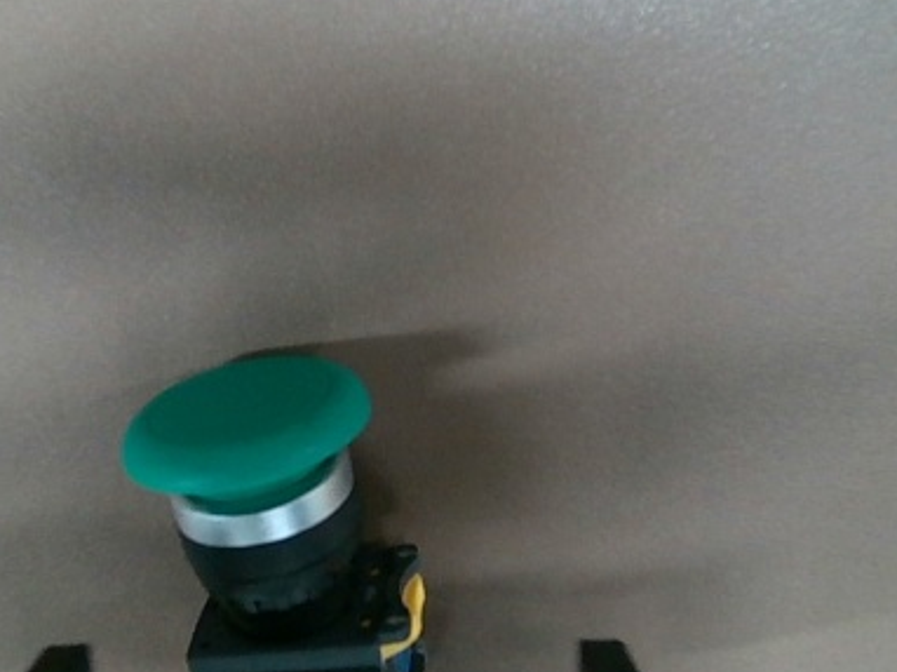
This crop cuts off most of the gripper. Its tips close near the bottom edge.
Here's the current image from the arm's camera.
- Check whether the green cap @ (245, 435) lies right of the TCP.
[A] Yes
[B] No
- [B]
